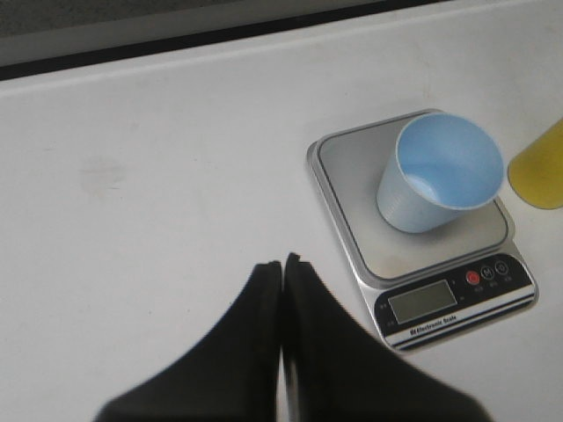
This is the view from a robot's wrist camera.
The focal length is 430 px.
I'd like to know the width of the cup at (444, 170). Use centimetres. 9.3
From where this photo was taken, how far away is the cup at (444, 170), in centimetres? 34.4
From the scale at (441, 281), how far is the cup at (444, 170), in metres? 0.093
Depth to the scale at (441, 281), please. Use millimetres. 361
